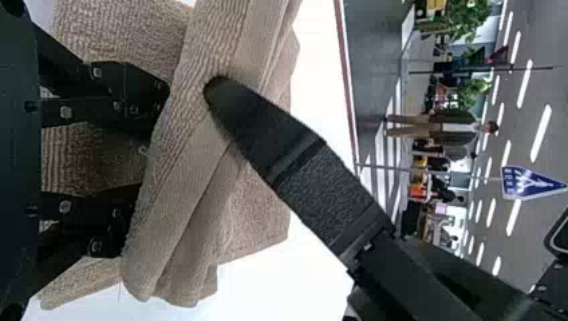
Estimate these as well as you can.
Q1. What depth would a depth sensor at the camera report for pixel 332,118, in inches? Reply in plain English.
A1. The camera's distance to pixel 332,118 comes out to 20.2 inches.

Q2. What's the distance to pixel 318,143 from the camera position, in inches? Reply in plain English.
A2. The camera is separated from pixel 318,143 by 4.3 inches.

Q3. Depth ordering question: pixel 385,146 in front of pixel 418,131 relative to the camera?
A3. Nope.

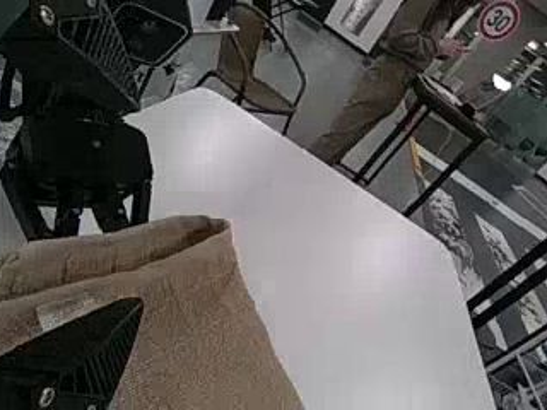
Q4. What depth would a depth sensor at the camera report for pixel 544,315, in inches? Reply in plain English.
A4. The camera's distance to pixel 544,315 comes out to 114.0 inches.

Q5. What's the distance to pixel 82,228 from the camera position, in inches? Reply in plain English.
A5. The camera is separated from pixel 82,228 by 14.4 inches.

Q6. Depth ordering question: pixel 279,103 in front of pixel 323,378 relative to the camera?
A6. Nope.

